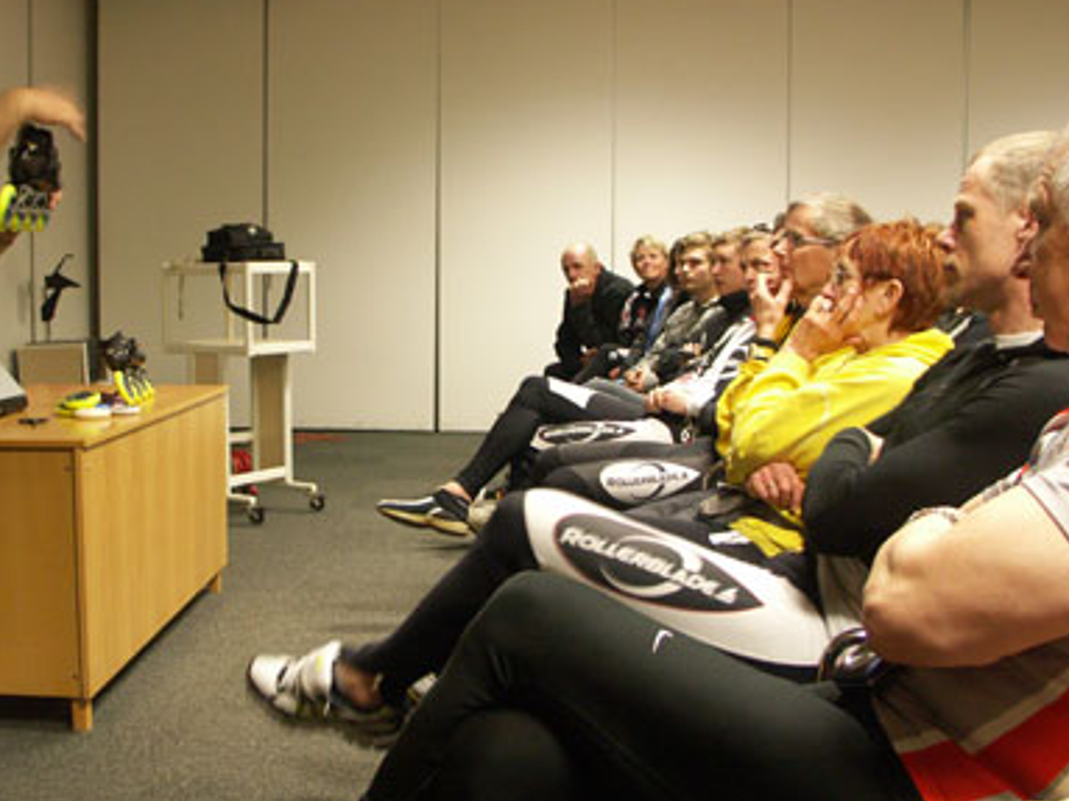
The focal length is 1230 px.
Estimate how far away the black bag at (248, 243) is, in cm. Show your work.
Endpoints: (201, 247), (284, 243)
Actual span ≈ 34.8 cm
Apparent span = √((284 − 201)² + (247 − 243)²) = 83 px
Distance from the camera = focal length × actual span / apparent span = 1230 × 34.8 / 83 = 515.7 cm
